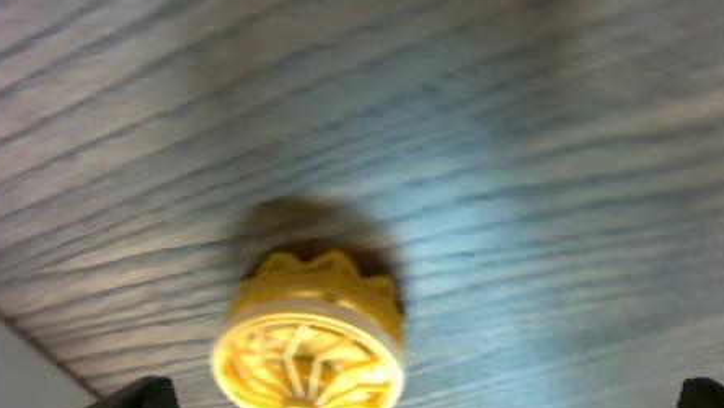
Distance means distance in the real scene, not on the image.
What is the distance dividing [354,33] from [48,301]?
127mm

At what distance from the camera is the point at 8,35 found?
121 mm

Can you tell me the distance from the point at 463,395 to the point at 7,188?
0.486 ft

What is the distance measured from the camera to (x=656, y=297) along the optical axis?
145 millimetres

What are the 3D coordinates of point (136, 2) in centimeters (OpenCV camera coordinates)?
(-4.6, -4.1, 11.4)

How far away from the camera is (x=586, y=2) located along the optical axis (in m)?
0.103

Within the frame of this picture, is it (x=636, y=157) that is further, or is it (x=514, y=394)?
(x=514, y=394)

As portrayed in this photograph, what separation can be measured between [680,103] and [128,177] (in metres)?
0.134

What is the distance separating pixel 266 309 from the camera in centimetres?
13.2

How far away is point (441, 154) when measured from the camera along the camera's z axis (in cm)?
12.6

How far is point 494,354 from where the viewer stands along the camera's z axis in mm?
165

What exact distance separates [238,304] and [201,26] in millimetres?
68

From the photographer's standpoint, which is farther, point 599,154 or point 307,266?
point 307,266

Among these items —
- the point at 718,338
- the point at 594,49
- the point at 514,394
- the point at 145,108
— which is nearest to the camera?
the point at 594,49

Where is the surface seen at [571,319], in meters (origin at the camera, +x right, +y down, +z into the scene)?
(0.063, 0.035, 0.153)

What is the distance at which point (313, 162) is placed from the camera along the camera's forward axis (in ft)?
0.431

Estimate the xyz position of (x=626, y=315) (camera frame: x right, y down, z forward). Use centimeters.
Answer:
(8.0, 3.4, 15.0)

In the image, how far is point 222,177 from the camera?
137mm

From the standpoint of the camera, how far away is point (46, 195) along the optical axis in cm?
14.6

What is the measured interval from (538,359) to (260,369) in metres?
0.087

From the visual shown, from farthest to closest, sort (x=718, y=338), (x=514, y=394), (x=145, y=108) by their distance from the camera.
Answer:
1. (x=514, y=394)
2. (x=718, y=338)
3. (x=145, y=108)

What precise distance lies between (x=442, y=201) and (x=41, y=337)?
0.138 meters

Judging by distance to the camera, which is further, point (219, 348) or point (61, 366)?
point (61, 366)
